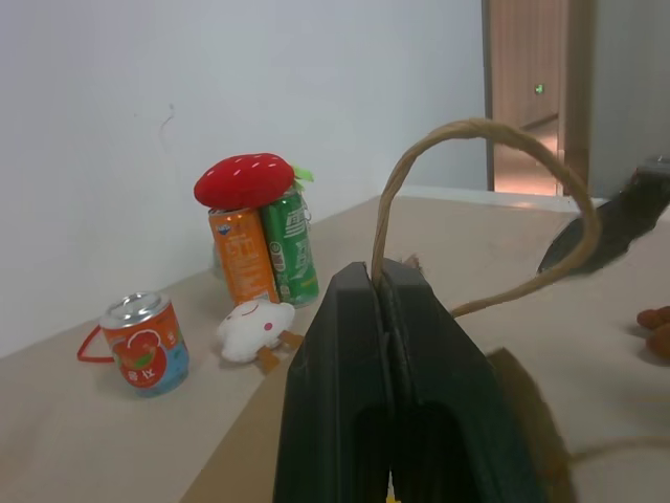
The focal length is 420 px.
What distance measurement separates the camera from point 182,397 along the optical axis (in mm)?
393

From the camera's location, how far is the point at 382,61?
0.908 metres

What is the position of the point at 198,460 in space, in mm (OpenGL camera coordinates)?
(-107, -162, -316)

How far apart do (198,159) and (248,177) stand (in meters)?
0.258

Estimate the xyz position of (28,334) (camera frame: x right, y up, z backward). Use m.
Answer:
(-0.411, -0.111, -0.541)

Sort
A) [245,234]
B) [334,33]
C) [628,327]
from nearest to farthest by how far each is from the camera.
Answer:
[628,327] → [245,234] → [334,33]

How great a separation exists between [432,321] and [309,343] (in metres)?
0.021

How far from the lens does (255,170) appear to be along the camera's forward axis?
460 millimetres

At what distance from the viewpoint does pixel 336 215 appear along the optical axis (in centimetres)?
88.8

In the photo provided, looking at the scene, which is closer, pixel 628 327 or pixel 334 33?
pixel 628 327

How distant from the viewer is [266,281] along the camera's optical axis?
19.50 inches

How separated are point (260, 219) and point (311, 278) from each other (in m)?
0.100

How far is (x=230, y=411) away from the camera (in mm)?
364

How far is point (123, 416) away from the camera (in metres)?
0.380

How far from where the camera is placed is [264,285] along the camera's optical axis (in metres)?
0.493

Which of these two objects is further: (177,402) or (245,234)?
(245,234)

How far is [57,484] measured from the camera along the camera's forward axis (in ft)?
1.037

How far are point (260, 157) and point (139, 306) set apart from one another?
0.205 meters

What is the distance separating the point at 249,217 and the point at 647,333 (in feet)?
1.358

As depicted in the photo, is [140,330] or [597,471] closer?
[597,471]

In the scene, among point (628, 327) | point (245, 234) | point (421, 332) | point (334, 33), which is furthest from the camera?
point (334, 33)

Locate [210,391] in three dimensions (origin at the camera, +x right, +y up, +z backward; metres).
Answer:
(-0.121, -0.135, -0.396)

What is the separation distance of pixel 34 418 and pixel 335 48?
0.773m
